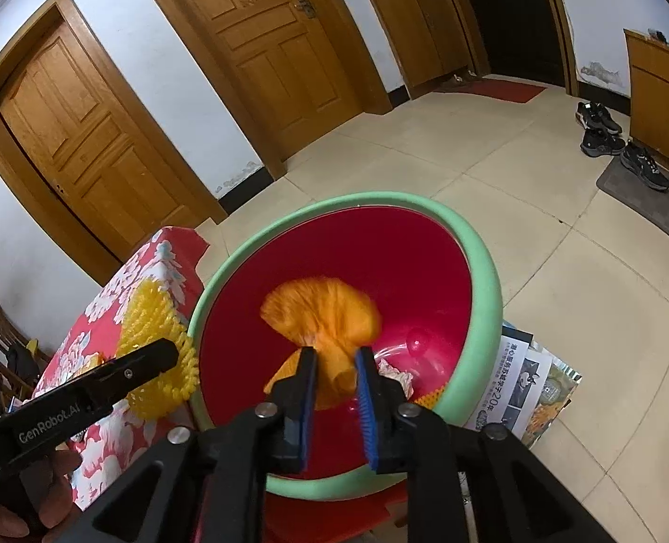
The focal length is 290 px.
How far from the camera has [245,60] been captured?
139.7 centimetres

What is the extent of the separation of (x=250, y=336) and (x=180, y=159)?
4.968 feet

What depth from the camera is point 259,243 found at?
0.28 m

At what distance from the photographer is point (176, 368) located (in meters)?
0.15

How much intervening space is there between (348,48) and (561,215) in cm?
164.1

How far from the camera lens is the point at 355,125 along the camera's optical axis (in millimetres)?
1830

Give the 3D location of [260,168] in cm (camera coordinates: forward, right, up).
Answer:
(164.7, -44.6, 62.6)

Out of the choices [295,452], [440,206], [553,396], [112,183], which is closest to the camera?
[295,452]

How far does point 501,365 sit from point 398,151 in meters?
1.27

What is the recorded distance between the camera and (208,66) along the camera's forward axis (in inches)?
46.09

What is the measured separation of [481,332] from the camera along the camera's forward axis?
119 millimetres

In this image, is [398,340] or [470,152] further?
[470,152]

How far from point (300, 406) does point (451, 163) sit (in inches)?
50.14

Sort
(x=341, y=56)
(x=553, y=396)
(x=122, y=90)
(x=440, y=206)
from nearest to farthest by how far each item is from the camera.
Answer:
(x=440, y=206), (x=553, y=396), (x=122, y=90), (x=341, y=56)

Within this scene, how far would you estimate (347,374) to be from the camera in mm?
118

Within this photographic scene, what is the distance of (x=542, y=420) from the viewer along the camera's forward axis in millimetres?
252

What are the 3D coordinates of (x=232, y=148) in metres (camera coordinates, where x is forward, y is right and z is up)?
(1.505, -0.589, 0.715)

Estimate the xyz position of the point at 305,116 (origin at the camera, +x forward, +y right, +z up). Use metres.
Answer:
(1.802, -0.195, 1.076)

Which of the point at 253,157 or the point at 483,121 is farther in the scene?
the point at 253,157

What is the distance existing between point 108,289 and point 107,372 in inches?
14.84

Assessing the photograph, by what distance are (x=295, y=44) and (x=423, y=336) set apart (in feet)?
6.48

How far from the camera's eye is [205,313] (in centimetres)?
24.8

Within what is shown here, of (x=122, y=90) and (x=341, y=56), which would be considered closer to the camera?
(x=122, y=90)
